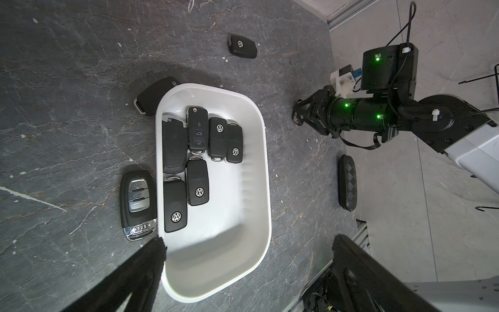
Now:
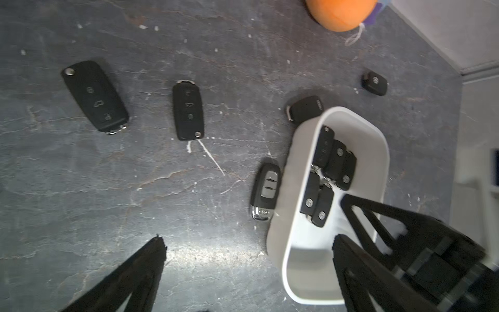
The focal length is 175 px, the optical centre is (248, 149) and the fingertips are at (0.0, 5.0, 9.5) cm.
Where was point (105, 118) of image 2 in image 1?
out of view
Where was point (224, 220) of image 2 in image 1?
[89, 261]
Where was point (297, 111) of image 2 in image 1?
[147, 101]
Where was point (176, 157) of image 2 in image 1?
out of view
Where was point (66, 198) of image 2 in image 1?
out of view
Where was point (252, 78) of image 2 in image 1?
[64, 77]
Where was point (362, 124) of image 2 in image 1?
[223, 94]
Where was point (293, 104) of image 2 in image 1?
[139, 94]
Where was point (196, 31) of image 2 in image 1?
out of view
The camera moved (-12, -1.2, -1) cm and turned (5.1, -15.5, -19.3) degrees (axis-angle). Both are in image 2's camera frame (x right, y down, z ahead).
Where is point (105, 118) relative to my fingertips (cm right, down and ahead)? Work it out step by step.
In image 1: out of view, so can't triangulate
Depth ~ 17.9 cm
Right of the camera ~ -14.7 cm
Down from the camera ~ -3.0 cm
From the fingertips = (right, down, depth) - fingertips = (-14.7, -3.0, 17.9) - (0.0, 5.0, 9.5) = (-14.7, -8.0, 8.4) cm
Is that point where the fingertips would close? no
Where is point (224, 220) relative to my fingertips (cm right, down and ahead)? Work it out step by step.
In image 1: (89, 261)
Lens distortion: small
With the camera's turn undone = (89, 261) rotated by (-5.1, 15.5, 19.3) degrees = (131, 215)
Shift in x = 131 - 224 = -93 px
Pixels from centre = 131 - 248 = -117 px
Depth = (focal length * move right - pixels from centre * move ahead) / shift = (175 * (-12) - (-117) * (-1)) / (-93) = (-2100 - 117) / (-93) = -2217 / (-93) = 23.8 cm
Right of the camera ~ -3.3 cm
Down from the camera ~ 9.1 cm
From the fingertips = (right, down, depth) - fingertips = (-3.3, 9.1, 23.8) - (0.0, 5.0, 9.5) = (-3.3, 4.1, 14.3) cm
Is that point where the fingertips would close? no
